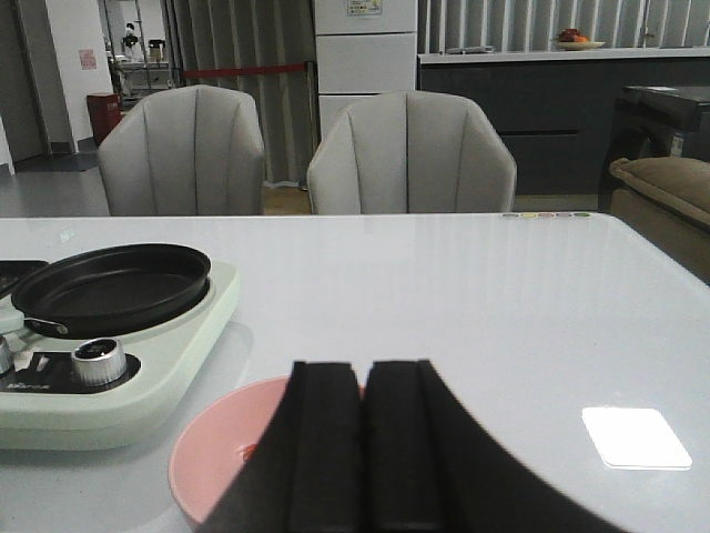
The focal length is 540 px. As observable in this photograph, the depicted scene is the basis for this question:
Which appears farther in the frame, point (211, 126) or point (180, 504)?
point (211, 126)

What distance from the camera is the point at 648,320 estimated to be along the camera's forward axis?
22.19 inches

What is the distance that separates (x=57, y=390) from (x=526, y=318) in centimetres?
43.3

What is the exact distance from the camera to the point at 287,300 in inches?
24.63

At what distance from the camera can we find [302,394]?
0.322 feet

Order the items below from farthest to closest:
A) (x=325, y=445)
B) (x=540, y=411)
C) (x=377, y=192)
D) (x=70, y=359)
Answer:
(x=377, y=192) → (x=540, y=411) → (x=70, y=359) → (x=325, y=445)

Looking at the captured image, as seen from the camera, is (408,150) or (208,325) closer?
(208,325)

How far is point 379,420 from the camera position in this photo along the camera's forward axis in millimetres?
93

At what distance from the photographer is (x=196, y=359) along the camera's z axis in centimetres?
43.0

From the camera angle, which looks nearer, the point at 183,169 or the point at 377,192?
the point at 377,192

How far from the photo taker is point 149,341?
427 mm

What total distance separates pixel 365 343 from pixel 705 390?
0.29 m

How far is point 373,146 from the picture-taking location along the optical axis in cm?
133.3

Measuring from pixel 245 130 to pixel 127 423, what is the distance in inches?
50.32

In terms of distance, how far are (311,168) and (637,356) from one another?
896 millimetres

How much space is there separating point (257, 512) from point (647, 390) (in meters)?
0.47

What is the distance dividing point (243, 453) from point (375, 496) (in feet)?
1.00

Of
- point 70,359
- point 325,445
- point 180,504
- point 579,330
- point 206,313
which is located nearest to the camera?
point 325,445

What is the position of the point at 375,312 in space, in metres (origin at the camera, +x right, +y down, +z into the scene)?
(0.026, 0.064, 0.592)

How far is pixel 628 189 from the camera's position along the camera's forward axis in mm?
1604

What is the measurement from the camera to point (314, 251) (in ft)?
2.52

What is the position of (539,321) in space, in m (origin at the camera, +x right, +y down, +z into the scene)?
(0.194, 0.070, 0.566)

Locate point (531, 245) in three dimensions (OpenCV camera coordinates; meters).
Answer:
(0.253, -0.011, 0.771)
